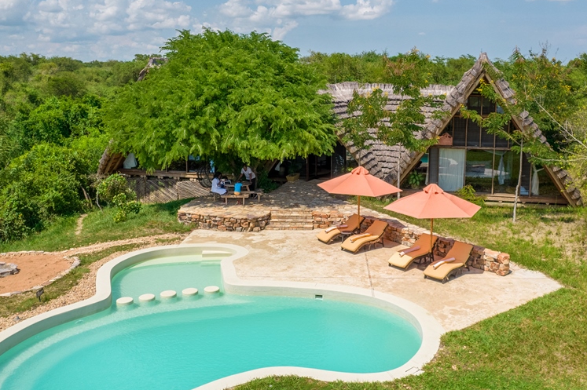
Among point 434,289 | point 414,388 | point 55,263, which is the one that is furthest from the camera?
point 55,263

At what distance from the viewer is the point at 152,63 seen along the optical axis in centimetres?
2165

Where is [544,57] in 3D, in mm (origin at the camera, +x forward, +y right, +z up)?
(19767, 9746, 5349)

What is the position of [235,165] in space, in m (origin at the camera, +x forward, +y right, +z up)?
(20.07, -2.23, 1.13)

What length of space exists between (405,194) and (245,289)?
30.5 ft

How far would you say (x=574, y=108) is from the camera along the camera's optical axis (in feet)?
64.2

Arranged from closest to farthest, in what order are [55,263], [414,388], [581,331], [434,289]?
[414,388], [581,331], [434,289], [55,263]

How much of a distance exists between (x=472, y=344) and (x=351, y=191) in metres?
6.18

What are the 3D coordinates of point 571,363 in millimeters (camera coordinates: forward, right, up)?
(8878, 4694, -2840)

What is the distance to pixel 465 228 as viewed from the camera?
52.2 feet

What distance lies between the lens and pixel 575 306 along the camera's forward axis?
1077cm

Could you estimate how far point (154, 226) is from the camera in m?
17.4

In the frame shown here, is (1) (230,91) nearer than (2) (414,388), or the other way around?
(2) (414,388)

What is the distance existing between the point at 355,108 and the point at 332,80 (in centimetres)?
2801

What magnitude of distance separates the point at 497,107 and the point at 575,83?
19.3 meters

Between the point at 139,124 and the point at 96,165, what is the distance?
704cm

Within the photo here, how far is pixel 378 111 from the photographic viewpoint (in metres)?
17.6

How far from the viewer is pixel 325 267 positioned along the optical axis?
13.5m

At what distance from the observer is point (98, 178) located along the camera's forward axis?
23.4m

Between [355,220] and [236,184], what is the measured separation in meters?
5.27

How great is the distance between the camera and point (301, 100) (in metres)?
17.8

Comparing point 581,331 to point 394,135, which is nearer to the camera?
point 581,331
